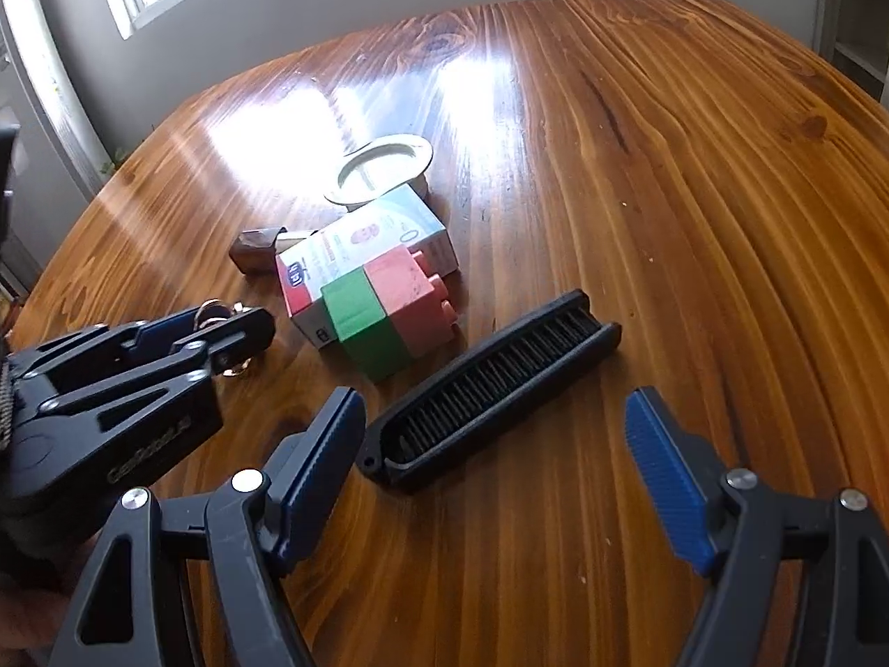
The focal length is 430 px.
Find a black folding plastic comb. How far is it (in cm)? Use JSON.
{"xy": [496, 387], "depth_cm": 13.9}
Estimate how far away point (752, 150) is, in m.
0.226
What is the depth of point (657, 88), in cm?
29.3
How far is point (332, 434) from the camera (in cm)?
9.0
